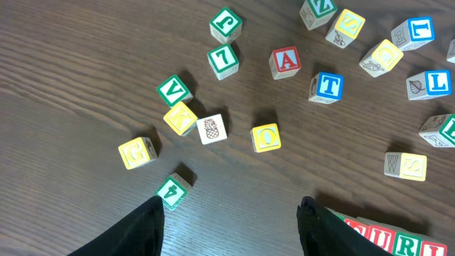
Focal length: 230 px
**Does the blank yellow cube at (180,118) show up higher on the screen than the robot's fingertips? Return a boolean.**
true

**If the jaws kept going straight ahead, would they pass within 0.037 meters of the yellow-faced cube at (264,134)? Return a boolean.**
false

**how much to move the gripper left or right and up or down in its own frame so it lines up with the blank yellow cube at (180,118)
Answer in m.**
0.057 meters to the left, then 0.038 meters down

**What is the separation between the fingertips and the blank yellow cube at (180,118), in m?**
0.192 meters

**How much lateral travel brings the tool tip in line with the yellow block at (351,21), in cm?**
15.1 centimeters to the right

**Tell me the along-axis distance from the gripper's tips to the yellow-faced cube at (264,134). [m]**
0.171 meters

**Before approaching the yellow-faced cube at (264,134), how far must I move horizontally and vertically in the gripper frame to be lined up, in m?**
0.042 meters to the right, then 0.053 meters down

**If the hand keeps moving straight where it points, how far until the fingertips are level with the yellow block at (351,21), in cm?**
24.1 centimeters

